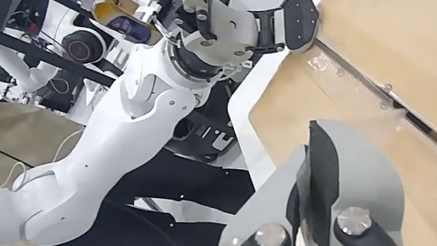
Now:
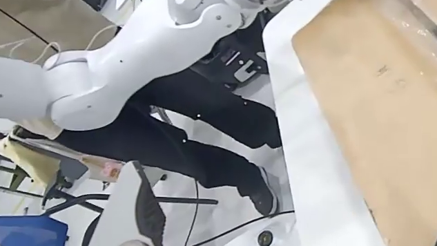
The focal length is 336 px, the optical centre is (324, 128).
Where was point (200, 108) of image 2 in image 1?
[181, 188]
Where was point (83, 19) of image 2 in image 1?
[52, 126]
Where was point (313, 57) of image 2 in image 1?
[268, 128]
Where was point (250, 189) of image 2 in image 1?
out of view
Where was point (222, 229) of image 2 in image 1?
out of view
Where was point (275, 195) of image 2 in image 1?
out of view
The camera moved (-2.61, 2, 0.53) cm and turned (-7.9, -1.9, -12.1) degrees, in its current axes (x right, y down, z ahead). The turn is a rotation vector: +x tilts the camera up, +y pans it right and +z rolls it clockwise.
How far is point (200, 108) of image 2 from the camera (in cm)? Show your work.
Match in image 1: (181, 188)
Lens distortion: small
With the camera's turn undone = (181, 188) rotated by (7.9, 1.9, 12.1) degrees = (191, 112)
Shift in x = 191 - 200 = -9 px, too small to triangulate
Depth ≈ 103.3 cm
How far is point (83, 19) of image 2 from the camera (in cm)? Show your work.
Match in image 1: (52, 126)
Lens distortion: too large to triangulate
Depth ≈ 81.3 cm
